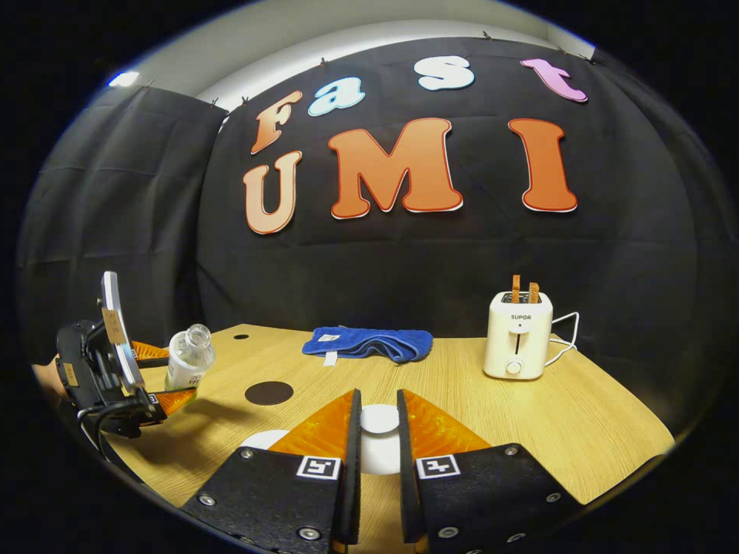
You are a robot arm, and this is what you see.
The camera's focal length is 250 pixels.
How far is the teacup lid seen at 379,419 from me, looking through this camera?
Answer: Looks like 11.1 centimeters.
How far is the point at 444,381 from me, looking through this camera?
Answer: Looks like 39.8 centimeters.
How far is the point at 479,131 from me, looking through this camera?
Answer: Looks like 44.8 centimeters.
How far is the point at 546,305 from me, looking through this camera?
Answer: Looks like 32.1 centimeters.
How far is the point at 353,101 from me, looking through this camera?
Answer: Looks like 58.5 centimeters.
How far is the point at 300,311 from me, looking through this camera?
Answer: Looks like 76.8 centimeters.
